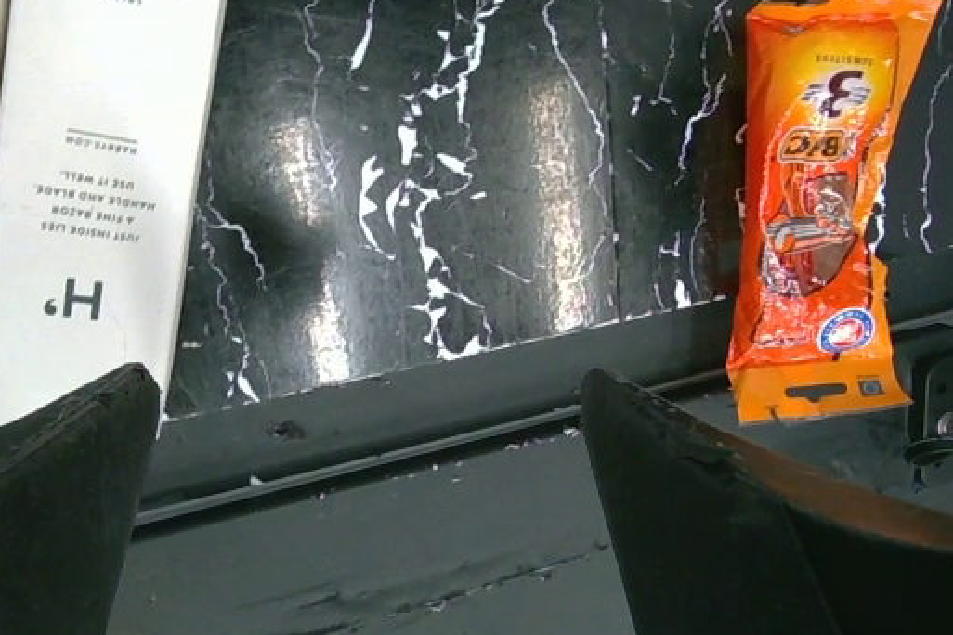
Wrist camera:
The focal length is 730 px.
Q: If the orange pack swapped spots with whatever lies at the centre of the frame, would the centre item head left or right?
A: right
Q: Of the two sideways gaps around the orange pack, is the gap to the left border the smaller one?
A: no
